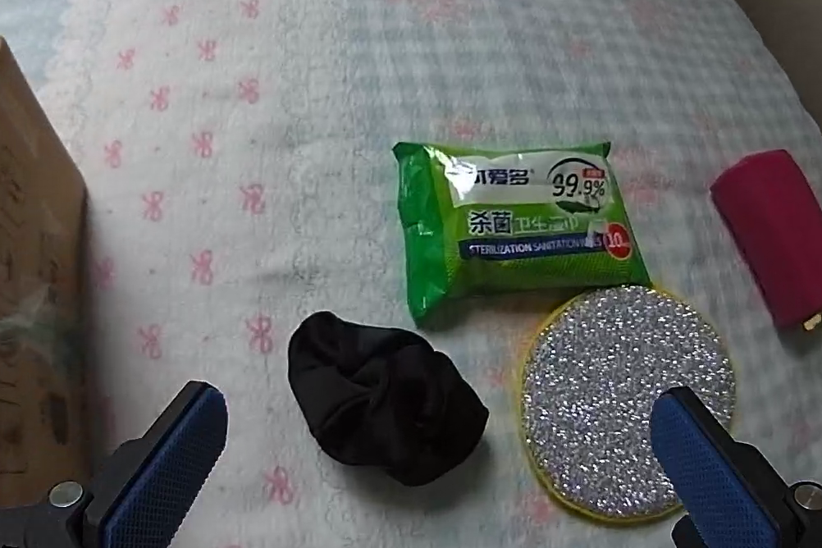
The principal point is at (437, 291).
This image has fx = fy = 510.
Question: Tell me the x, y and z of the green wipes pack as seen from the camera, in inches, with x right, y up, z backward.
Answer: [0.8, 0.4, -8.1]

